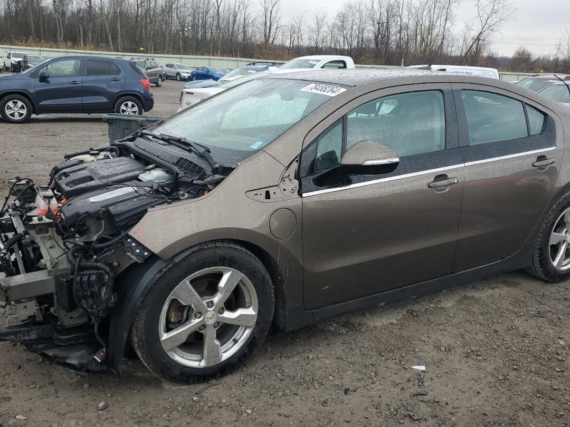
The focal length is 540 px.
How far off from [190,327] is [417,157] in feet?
5.89

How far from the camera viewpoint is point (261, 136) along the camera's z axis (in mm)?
3367

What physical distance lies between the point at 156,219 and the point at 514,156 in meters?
2.64

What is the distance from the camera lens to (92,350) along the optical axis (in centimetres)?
289

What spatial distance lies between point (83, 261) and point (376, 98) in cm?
200

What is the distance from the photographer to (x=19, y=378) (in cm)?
305

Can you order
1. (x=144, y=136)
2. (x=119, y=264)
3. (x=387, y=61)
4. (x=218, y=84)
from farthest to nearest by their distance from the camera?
(x=387, y=61), (x=218, y=84), (x=144, y=136), (x=119, y=264)

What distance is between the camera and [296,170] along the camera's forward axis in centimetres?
311

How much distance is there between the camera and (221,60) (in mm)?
54069

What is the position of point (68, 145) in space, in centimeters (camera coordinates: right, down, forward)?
(-422, -134, 1056)

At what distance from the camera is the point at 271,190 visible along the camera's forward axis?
303 centimetres

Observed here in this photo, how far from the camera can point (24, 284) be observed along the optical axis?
106 inches

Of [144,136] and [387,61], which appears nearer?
[144,136]

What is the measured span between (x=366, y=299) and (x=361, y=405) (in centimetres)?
76

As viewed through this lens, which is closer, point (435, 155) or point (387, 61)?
point (435, 155)

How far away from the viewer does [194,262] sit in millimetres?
2813

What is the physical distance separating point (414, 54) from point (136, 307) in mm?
47987

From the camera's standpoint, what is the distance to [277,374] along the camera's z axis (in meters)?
3.17

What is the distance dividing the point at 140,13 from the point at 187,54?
22.7 ft

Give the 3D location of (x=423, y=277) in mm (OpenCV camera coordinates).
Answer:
(953, 439, 3692)

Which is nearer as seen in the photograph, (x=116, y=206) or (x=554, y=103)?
(x=116, y=206)

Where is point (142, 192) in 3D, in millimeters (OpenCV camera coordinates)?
(-805, -121, 3042)

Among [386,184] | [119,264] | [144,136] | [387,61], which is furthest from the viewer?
[387,61]
